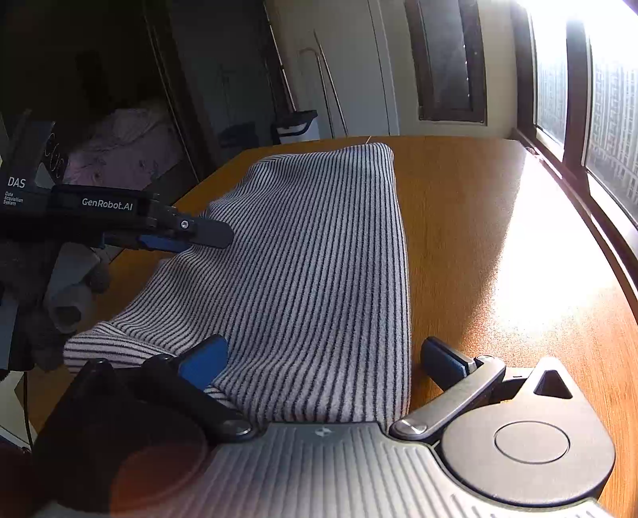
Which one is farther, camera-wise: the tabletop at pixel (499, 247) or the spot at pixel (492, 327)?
the tabletop at pixel (499, 247)
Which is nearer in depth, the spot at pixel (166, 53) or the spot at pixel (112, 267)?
the spot at pixel (112, 267)
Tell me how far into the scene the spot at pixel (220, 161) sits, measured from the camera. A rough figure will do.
1269 mm
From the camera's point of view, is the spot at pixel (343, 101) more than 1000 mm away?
yes
